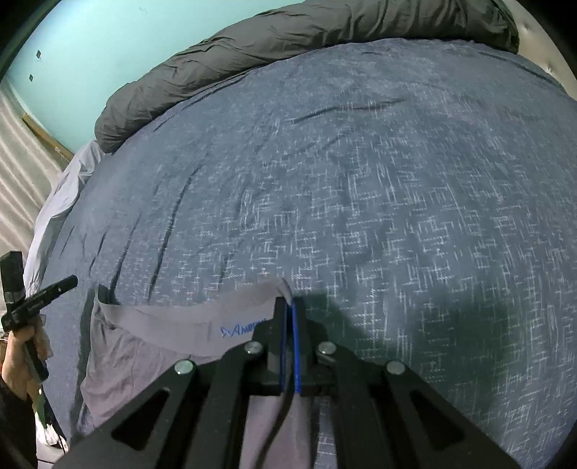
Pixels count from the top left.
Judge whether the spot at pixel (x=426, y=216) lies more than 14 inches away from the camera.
No

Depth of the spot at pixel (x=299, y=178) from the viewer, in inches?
8.3 inches

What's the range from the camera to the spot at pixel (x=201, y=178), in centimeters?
28.0 centimeters

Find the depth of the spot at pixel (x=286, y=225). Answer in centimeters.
18.8 centimeters

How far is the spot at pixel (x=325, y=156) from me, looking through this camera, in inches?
8.4 inches

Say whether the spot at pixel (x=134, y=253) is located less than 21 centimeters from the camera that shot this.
No

